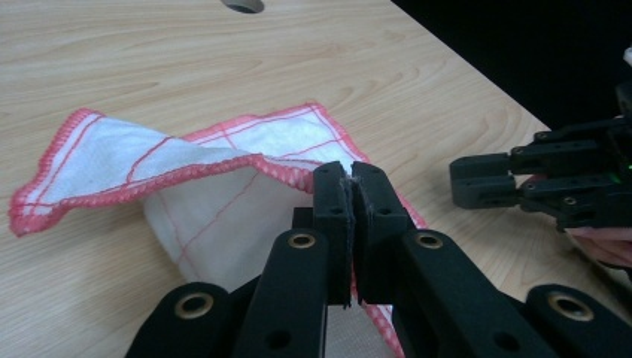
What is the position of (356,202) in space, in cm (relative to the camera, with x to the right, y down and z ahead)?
(1.2, 0.7, 9.4)

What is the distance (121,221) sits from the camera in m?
0.18

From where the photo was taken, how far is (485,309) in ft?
0.17

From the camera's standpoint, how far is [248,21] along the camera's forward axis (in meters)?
0.34

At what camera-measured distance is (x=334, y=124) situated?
282mm

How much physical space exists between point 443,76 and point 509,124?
0.312 feet

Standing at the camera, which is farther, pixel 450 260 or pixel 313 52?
pixel 313 52

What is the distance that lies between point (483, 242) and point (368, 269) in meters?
0.21

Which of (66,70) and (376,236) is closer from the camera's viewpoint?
(376,236)

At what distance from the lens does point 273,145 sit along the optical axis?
24.6 centimetres

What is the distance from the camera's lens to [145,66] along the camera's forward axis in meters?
0.26

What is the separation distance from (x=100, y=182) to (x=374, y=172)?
12.7 cm

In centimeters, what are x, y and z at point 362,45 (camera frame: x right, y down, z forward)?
(5.6, -16.0, 38.6)

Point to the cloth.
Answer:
(246, 185)

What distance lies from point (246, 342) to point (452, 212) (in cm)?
24.7

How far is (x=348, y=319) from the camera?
18.6cm

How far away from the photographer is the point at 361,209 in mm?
87

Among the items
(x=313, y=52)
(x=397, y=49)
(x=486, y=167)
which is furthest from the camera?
(x=397, y=49)
